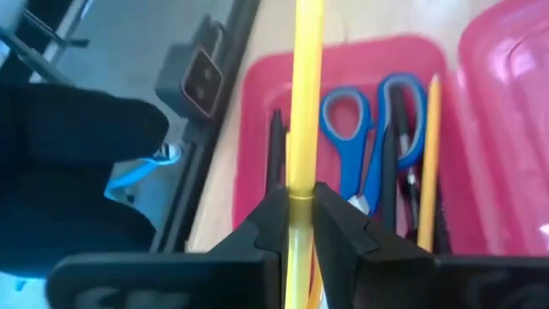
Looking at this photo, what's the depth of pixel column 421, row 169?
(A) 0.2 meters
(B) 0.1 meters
A
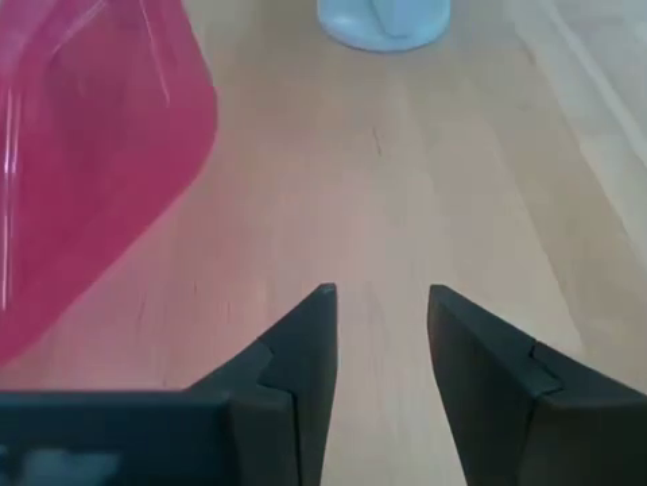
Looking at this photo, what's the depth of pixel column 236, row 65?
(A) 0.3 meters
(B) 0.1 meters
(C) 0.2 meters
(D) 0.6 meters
A
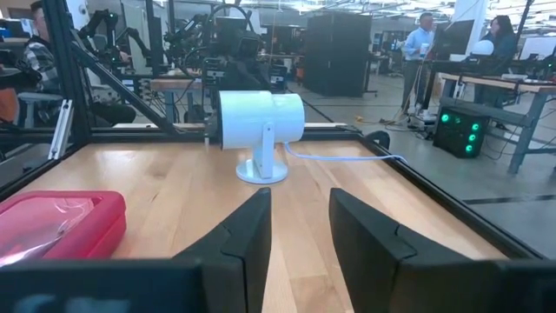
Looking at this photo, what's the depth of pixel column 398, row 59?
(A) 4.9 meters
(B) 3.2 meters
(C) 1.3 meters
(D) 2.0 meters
A
